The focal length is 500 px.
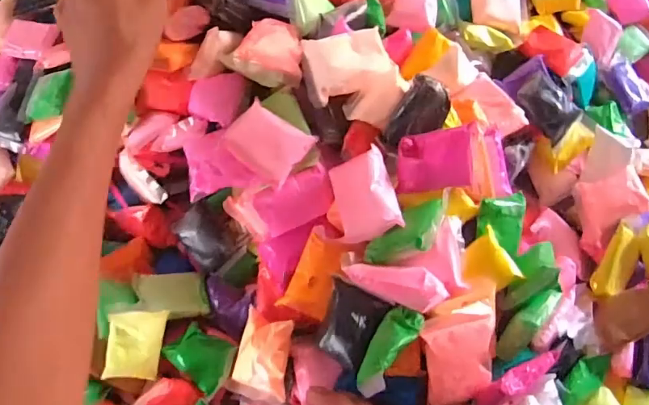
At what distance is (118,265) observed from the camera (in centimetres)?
40.8

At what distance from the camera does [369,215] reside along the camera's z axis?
0.344 metres

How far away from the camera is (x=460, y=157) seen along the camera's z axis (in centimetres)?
34.2

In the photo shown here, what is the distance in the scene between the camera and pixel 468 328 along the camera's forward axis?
0.320 metres

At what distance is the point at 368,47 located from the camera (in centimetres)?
36.5

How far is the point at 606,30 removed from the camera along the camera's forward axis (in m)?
0.454

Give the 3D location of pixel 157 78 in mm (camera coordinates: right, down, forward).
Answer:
(-141, -105, 395)

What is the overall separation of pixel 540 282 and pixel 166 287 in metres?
0.301

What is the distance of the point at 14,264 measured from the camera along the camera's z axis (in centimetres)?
24.0

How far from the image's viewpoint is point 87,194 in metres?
0.287

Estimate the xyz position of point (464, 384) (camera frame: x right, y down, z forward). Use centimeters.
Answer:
(10.1, 12.9, 32.5)

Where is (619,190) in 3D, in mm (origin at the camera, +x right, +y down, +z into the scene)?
(253, -2, 369)

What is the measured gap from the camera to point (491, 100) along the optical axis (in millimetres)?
415
